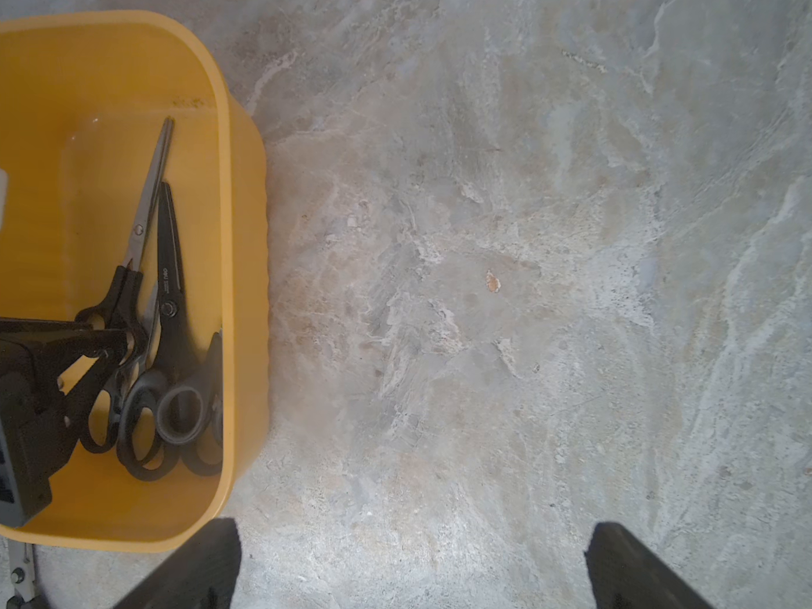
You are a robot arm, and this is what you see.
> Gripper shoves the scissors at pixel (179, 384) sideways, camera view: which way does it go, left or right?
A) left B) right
A) left
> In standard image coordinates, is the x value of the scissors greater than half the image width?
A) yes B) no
B) no
